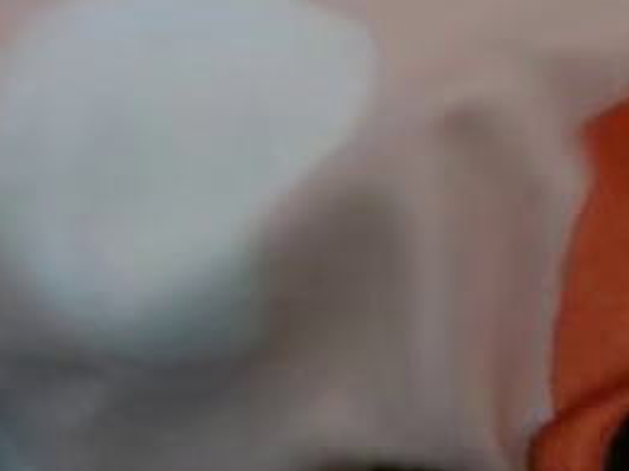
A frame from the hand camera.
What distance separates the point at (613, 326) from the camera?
about 8.1 cm
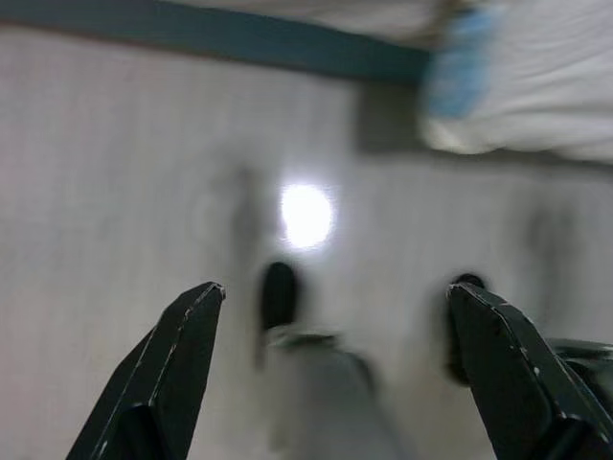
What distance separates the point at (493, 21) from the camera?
about 29.8 cm
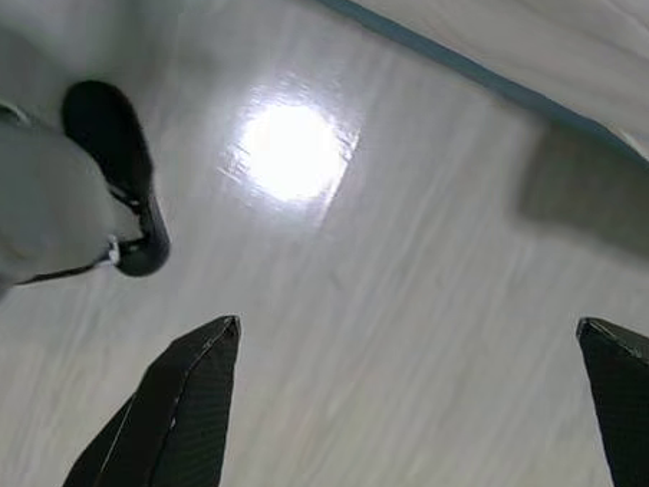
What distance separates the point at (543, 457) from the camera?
about 74.7 cm
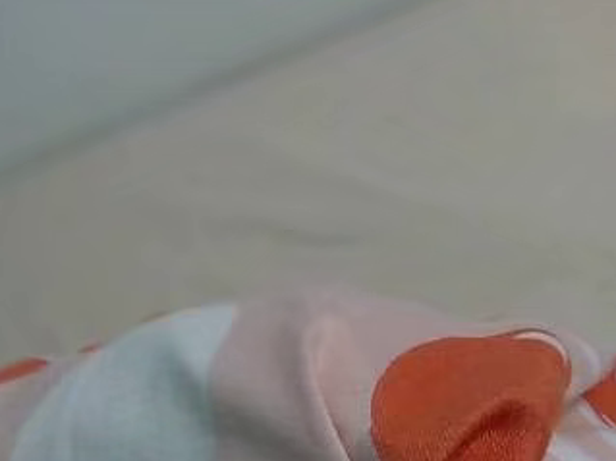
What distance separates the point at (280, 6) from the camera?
about 96.7 cm
